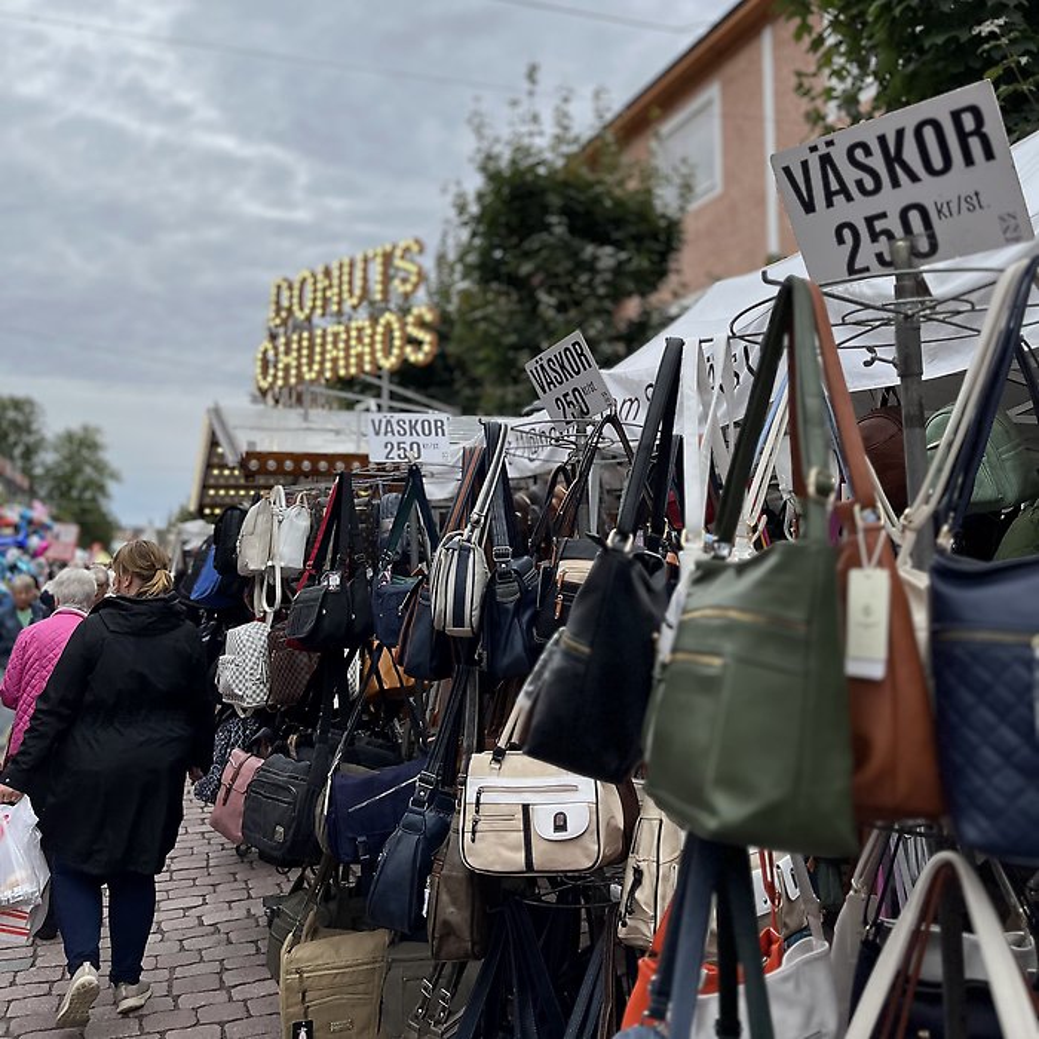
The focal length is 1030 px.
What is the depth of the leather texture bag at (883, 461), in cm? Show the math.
Opposite edges: (882, 407), (898, 517)
Actual size ≈ 31.6 cm
Size in pixels = sqrt((898 - 882)^2 + (517 - 407)^2) = 111 px
Distance from the camera = focal length * actual size / size in pixels = 1030 * 31.6 / 111 = 293.2 cm
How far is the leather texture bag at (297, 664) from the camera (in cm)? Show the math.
Opposite edges: (286, 621), (286, 708)
Actual size ≈ 39.3 cm
Size in pixels = 708 - 621 = 87 px
Distance from the camera = focal length * actual size / size in pixels = 1030 * 39.3 / 87 = 465.3 cm
